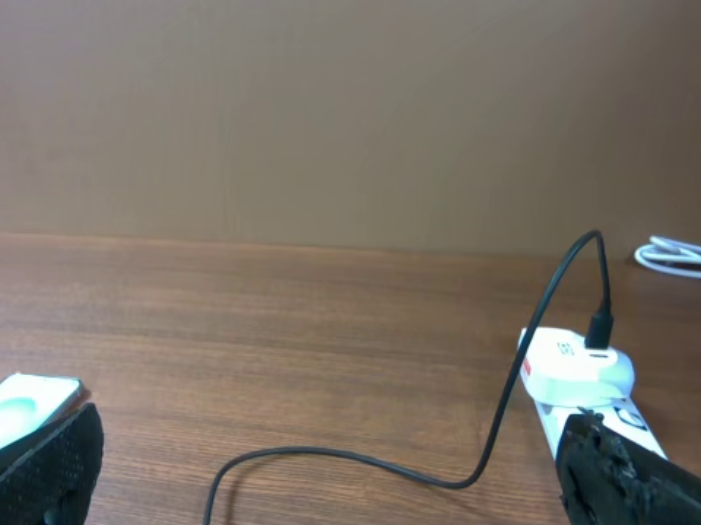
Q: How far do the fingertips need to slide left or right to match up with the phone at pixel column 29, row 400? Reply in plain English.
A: Probably 9.1 in to the left.
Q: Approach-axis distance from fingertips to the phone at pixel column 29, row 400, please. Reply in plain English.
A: 8.2 in forward.
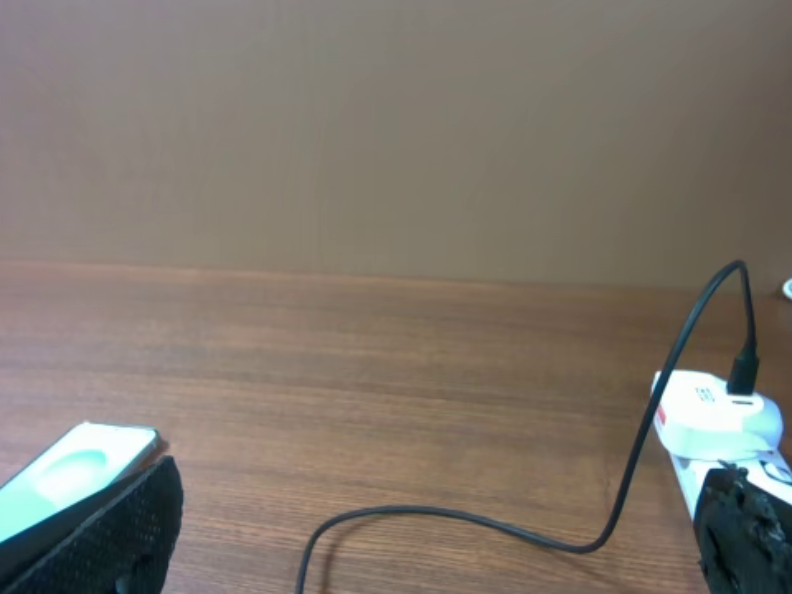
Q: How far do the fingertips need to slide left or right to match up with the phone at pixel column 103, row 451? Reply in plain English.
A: Probably 9.1 in to the left.
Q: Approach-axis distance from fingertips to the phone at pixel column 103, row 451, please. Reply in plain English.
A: 8.3 in forward.
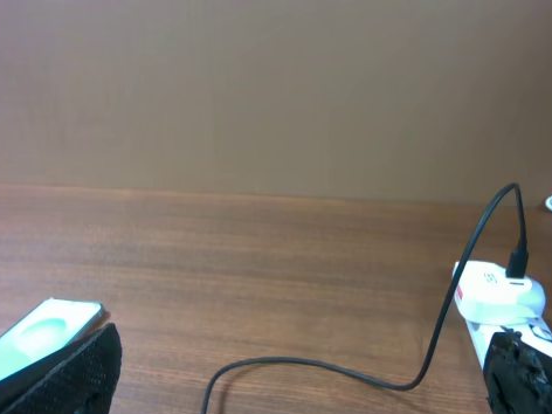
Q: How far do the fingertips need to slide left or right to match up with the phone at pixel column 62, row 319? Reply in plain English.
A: Probably 9.1 in to the left.
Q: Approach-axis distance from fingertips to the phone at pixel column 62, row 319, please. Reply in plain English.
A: 8.3 in forward.
